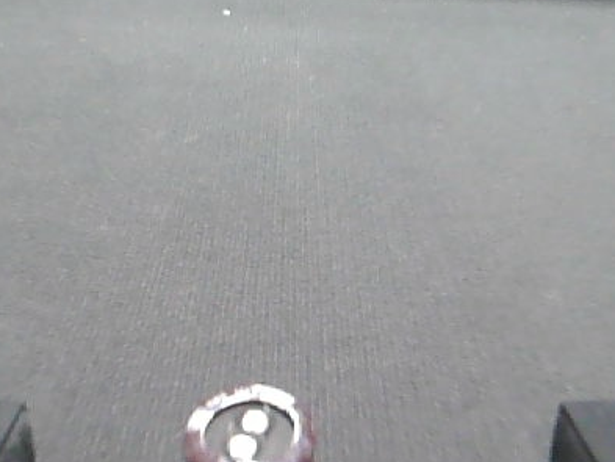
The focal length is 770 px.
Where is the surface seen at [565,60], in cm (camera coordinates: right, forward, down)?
(17.5, 53.4, -11.6)

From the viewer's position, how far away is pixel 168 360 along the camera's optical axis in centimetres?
24.0

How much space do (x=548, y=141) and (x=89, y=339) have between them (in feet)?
0.90

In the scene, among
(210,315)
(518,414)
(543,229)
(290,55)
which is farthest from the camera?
(290,55)

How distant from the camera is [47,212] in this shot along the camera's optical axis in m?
0.31

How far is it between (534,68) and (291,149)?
219 millimetres

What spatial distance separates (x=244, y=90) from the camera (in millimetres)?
436

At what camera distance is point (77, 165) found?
342 mm

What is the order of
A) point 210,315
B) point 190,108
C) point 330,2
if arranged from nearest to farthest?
1. point 210,315
2. point 190,108
3. point 330,2

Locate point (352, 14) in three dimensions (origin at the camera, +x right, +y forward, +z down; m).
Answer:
(0.033, 0.573, -0.159)

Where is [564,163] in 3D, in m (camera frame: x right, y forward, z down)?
(0.129, 0.395, -0.034)

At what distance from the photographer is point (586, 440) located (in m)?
0.10

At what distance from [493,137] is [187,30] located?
0.22 m

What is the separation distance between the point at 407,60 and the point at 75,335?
1.075ft

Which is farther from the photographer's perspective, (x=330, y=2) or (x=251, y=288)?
(x=330, y=2)

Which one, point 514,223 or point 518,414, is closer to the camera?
point 518,414

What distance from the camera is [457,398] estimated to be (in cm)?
24.1

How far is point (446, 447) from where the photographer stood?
22.3 cm

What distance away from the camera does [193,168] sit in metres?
0.35

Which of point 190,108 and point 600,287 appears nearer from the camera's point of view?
point 600,287

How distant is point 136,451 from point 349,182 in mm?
181

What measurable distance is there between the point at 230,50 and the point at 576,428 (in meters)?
0.42

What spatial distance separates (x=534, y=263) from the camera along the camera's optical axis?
31.1 cm
